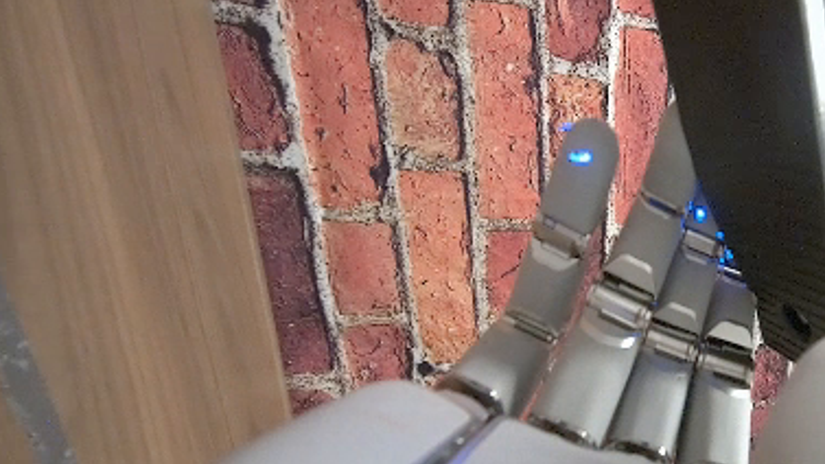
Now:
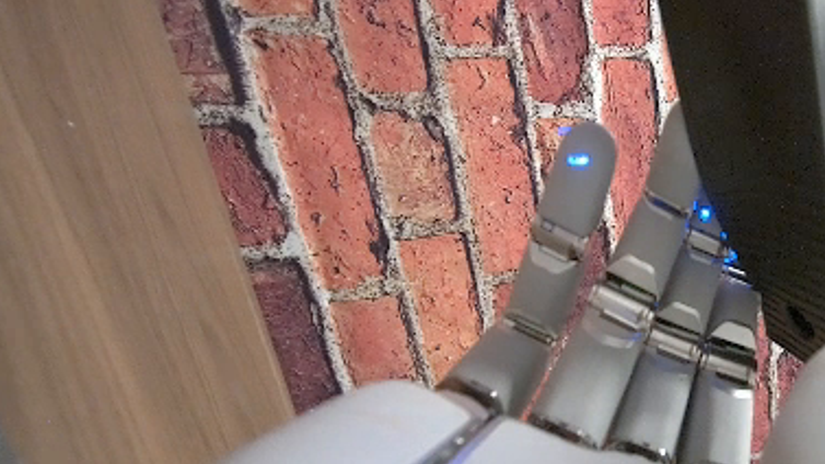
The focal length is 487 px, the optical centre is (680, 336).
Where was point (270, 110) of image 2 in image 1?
[288, 18]
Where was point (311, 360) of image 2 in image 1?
[297, 274]
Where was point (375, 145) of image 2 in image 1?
[388, 71]
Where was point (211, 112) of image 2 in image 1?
[228, 9]
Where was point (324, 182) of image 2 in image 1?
[333, 99]
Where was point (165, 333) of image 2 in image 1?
[158, 211]
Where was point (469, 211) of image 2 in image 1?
[473, 152]
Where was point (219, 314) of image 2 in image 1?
[213, 207]
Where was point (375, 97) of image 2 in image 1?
[394, 23]
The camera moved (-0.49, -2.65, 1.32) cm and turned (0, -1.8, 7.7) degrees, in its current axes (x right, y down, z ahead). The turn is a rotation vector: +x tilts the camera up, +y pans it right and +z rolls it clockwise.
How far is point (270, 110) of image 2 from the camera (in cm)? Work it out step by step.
In image 1: (288, 18)
Lens distortion: small, but non-square pixels can throw off triangulation
Depth by eye ≈ 39.1 cm
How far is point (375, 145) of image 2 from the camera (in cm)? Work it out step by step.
In image 1: (388, 71)
Lens distortion: small, but non-square pixels can throw off triangulation
Depth by eye ≈ 42.2 cm
